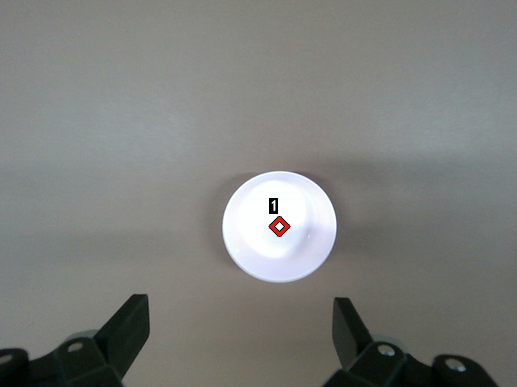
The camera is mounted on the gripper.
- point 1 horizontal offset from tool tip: right by 3.2 centimetres
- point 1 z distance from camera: 37.3 centimetres
